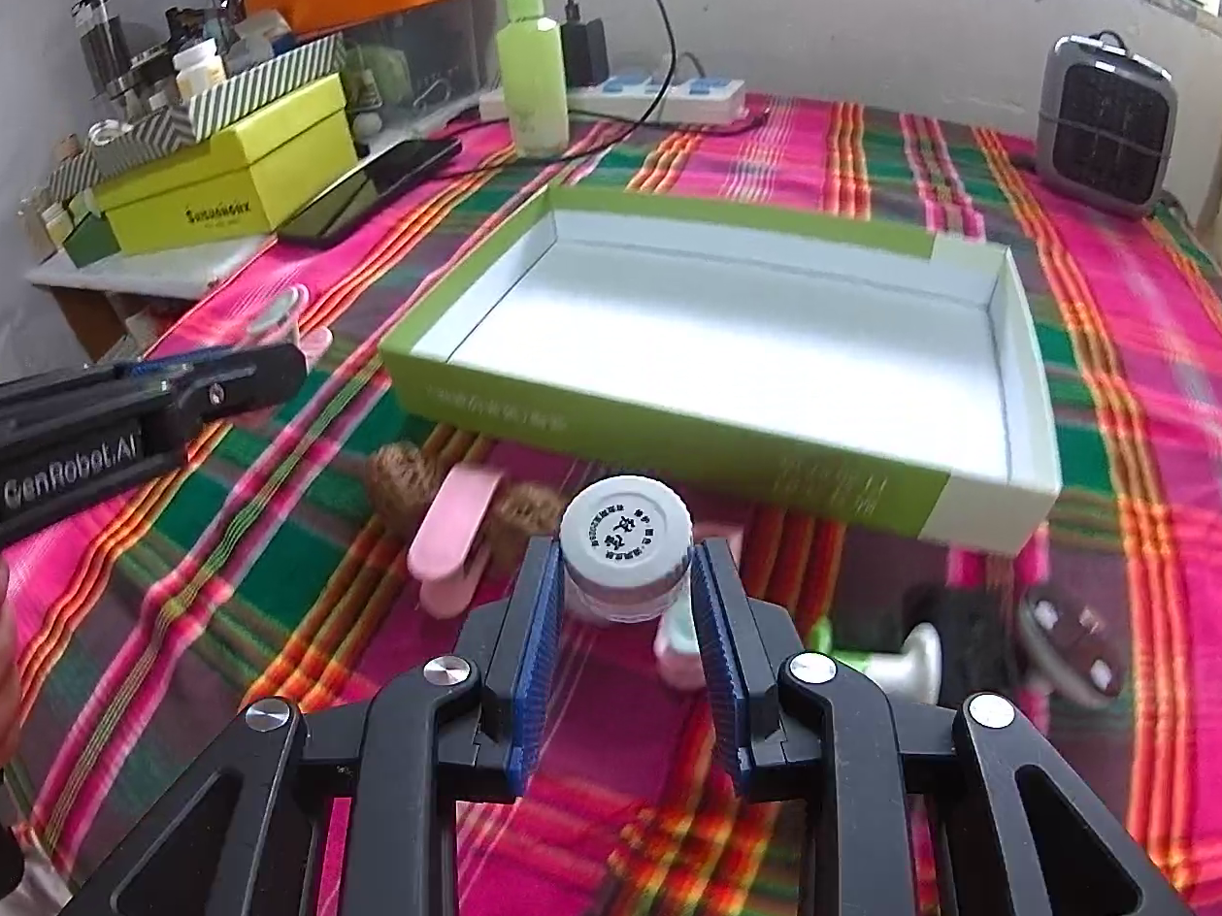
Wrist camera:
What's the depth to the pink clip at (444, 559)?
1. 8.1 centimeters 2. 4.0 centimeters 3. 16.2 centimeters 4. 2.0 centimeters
3. 16.2 centimeters
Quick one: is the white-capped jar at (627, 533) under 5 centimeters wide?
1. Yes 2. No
1. Yes
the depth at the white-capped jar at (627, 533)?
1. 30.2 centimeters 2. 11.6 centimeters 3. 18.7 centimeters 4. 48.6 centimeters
2. 11.6 centimeters
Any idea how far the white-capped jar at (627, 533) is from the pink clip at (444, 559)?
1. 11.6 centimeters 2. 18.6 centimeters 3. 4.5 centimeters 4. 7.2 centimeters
4. 7.2 centimeters
